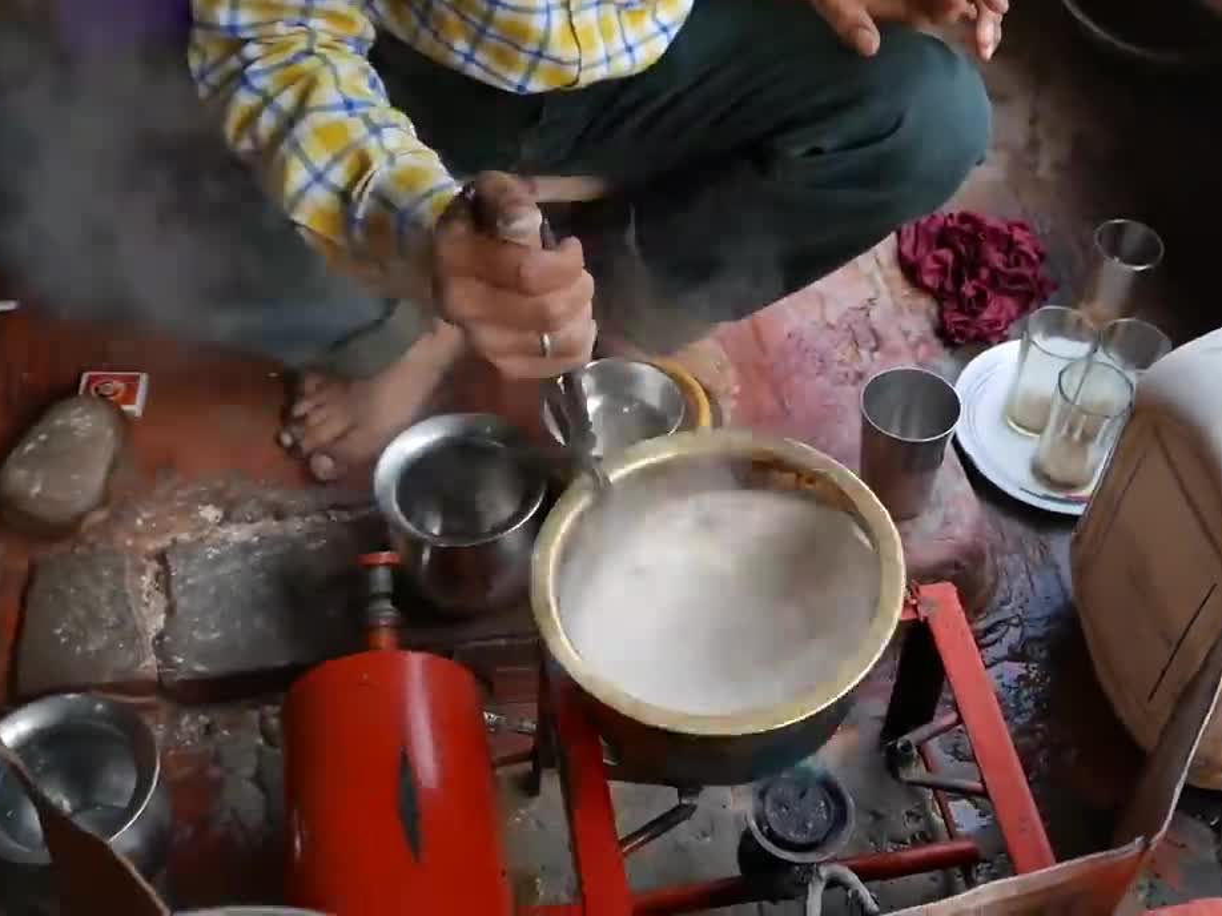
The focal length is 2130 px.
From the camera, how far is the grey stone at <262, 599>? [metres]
1.58m
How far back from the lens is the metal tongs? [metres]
1.39m
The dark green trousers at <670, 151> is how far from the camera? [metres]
1.61m
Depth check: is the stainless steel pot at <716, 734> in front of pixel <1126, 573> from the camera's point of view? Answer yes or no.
yes
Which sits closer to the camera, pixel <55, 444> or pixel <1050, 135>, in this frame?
pixel <55, 444>
